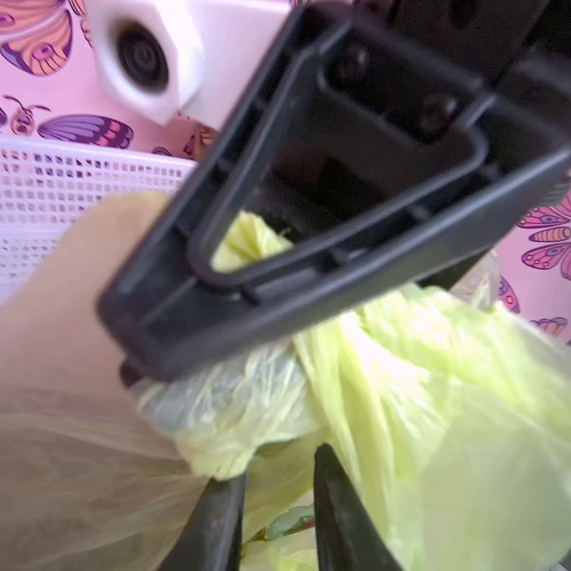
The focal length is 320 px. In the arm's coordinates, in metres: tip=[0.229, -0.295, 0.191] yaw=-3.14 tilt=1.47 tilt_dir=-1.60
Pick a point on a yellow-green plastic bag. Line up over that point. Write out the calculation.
Yellow-green plastic bag: pixel (419, 395)
Spot straight below the gripper: (282, 461)
Gap right in the image ≈ 0.022 m
Gap up in the image ≈ -0.003 m
Image right, in the arm's axes = (cos(yaw), sin(yaw)) = (cos(-3.14), sin(-3.14)) = (-1.000, -0.002)
Image up, in the arm's axes = (-sin(yaw), cos(yaw)) = (0.002, -1.000)
Move = gap right × image right + gap up × image up = 0.022 × (-1.000, -0.002) + (-0.003) × (0.002, -1.000) = (-0.022, 0.003) m
Target = tip + move = (0.229, -0.295) + (-0.022, 0.003) = (0.207, -0.292) m
Length of the move = √((-0.022)² + 0.003²) = 0.022 m
Lined up before moving (within 0.02 m)? 0.022 ≥ 0.02, so no
